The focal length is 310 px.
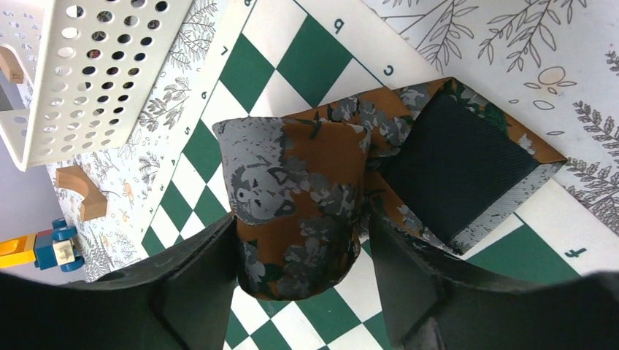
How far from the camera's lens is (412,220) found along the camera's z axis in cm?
15.6

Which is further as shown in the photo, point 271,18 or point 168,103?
point 168,103

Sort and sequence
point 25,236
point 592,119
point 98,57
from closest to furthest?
point 592,119
point 98,57
point 25,236

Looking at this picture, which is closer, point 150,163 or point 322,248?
point 322,248

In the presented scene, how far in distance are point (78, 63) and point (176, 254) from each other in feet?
0.597

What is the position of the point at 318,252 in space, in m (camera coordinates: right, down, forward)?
(0.003, 0.029, 0.122)

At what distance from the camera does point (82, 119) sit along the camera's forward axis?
0.802 feet

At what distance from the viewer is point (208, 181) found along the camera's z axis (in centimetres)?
25.1

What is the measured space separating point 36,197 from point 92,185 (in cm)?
23.6

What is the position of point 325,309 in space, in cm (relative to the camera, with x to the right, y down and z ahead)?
(1.0, 8.8, 21.0)

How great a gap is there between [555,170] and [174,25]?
0.796 ft

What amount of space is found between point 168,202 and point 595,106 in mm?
300

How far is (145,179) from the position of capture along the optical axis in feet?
1.013

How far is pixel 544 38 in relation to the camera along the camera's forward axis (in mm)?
119

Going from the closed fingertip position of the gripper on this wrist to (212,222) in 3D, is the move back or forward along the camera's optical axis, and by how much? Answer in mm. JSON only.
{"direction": "forward", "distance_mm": 111}

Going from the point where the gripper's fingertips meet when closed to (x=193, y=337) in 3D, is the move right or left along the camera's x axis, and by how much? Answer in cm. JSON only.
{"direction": "left", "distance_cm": 3.0}

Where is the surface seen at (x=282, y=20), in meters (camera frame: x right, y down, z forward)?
(-0.016, -0.092, 0.181)

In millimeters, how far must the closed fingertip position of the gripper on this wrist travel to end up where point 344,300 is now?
81

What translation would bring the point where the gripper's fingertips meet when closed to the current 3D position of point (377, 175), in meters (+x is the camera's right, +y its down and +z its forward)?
(0.036, -0.020, 0.011)

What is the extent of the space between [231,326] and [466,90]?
262mm

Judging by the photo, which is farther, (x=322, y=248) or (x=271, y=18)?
(x=271, y=18)

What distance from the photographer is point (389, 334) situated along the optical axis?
11.3 centimetres

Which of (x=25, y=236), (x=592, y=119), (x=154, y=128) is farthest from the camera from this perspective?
(x=25, y=236)

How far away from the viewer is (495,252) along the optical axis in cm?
14.4

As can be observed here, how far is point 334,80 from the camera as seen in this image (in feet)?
0.558

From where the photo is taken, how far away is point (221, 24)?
208 millimetres

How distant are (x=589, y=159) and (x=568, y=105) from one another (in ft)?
0.073
